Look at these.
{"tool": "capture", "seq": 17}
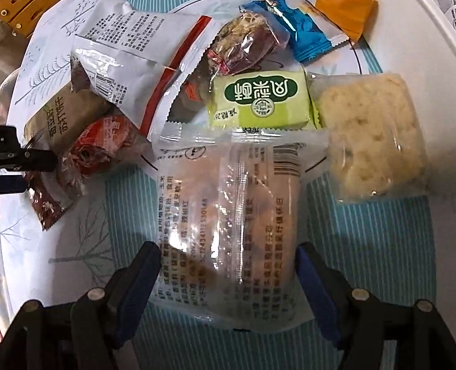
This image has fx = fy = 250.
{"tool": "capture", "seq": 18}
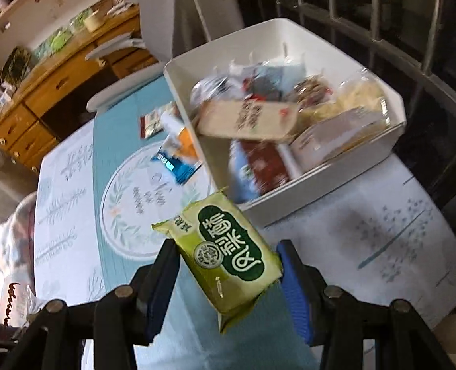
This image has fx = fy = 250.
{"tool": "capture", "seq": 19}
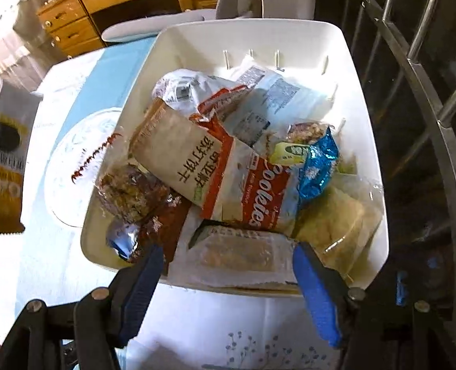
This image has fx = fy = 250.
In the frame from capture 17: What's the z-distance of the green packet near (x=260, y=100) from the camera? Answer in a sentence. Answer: It's about 14.2 centimetres away.
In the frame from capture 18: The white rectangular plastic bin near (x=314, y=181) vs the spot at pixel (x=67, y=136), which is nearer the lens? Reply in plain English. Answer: The white rectangular plastic bin near (x=314, y=181), by the look of it.
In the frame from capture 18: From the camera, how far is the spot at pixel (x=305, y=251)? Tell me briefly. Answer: Somewhere near 26.4 centimetres.
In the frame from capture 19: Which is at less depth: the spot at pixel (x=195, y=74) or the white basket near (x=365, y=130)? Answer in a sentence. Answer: The white basket near (x=365, y=130) is nearer.
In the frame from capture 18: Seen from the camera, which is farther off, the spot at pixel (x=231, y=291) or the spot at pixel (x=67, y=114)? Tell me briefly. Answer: Farther: the spot at pixel (x=67, y=114)
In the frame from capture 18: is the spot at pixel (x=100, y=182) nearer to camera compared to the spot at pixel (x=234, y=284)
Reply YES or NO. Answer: NO.
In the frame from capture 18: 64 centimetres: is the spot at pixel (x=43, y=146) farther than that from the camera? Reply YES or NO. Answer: YES.
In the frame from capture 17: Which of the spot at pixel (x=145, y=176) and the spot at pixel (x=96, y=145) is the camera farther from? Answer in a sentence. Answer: I think the spot at pixel (x=145, y=176).
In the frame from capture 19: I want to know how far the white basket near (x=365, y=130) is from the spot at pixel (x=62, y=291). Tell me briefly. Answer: Straight line: 40.1 centimetres.
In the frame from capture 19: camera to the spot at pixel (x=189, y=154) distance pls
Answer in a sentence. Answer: Its depth is about 20.8 centimetres.
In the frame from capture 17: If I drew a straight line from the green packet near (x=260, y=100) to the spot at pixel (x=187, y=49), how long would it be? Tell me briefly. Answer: Just about 5.6 centimetres.
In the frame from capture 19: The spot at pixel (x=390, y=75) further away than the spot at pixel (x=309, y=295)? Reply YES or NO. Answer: YES.
